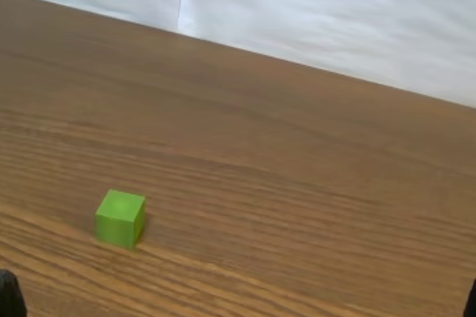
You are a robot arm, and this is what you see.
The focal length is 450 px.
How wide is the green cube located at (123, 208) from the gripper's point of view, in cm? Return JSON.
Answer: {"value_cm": 3.2}
